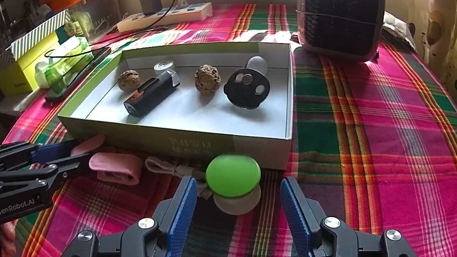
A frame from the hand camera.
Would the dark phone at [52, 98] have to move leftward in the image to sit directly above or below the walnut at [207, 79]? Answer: No.
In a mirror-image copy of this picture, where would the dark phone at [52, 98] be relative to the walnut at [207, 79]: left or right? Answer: Right.
